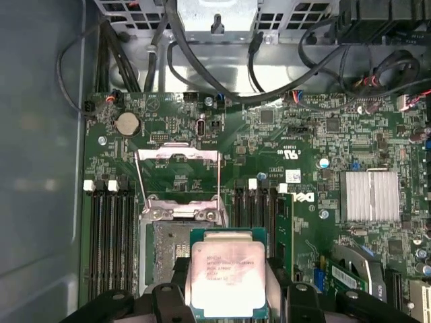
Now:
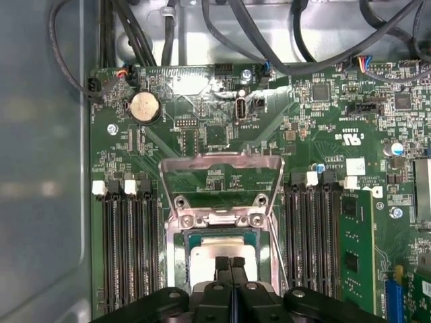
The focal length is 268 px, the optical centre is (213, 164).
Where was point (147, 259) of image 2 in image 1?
[124, 243]
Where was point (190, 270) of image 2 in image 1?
[157, 253]
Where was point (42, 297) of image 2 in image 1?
[41, 263]
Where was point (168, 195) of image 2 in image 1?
[143, 193]
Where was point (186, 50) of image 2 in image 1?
[165, 79]
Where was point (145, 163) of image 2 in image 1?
[127, 168]
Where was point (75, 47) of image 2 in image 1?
[76, 77]
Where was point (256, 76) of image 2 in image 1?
[216, 102]
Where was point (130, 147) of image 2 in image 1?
[115, 154]
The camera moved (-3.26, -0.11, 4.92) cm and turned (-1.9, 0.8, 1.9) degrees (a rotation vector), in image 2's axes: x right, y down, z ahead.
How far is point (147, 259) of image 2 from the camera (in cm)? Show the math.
In image 1: (124, 243)
Lens distortion: small
Without the rotation = (124, 243) rotated by (1.9, -0.8, -1.9) degrees = (123, 237)
Parallax in x = 123 − 147 = -24 px
Pixels from centre = 123 − 213 = -90 px
Depth = (focal length × move right − pixels from centre × move ahead) ÷ parallax = (268 × (-3.26) − (-90) × 4.92) ÷ (-24) = (-873.68 − (-442.8)) ÷ (-24) = -430.88 ÷ (-24) = 18.0 cm
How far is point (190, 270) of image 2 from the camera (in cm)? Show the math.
In image 1: (157, 253)
Lens distortion: small
Without the rotation = (157, 253) rotated by (1.9, -0.8, -1.9) degrees = (157, 245)
Parallax in x = 157 − 190 = -33 px
Pixels from centre = 157 − 213 = -56 px
Depth = (focal length × move right − pixels from centre × move ahead) ÷ parallax = (268 × (-3.26) − (-56) × 4.92) ÷ (-33) = (-873.68 − (-275.52)) ÷ (-33) = -598.16 ÷ (-33) = 18.1 cm
